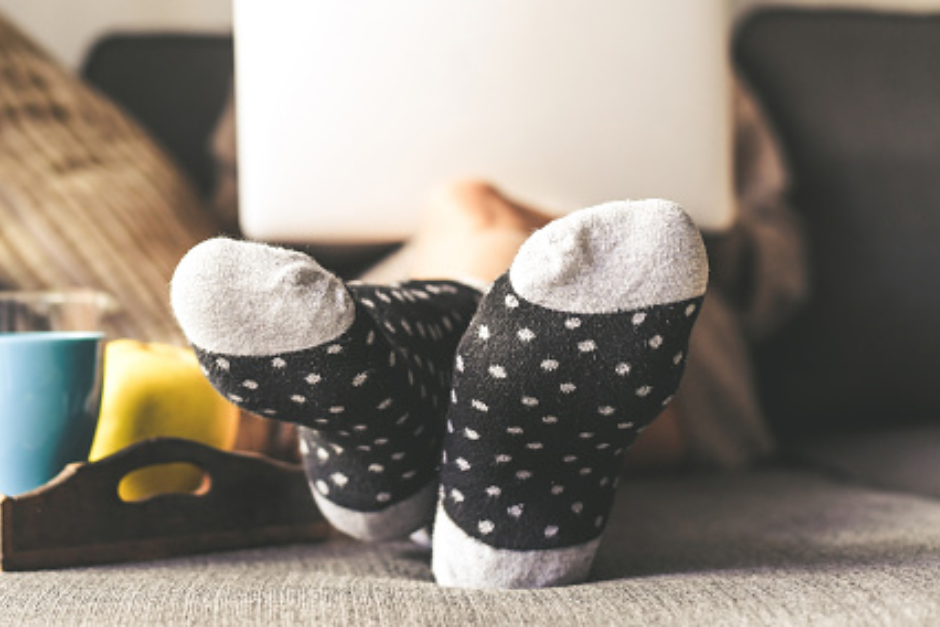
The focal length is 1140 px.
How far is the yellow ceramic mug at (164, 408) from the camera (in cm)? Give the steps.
Endpoints: (138, 340), (138, 502)
True size ≈ 9.5 cm
Size in the image = 502 − 340 = 162 px
Distance from the camera = focal length × true size ÷ size in the image = 1140 × 9.5 ÷ 162 = 66.9 cm
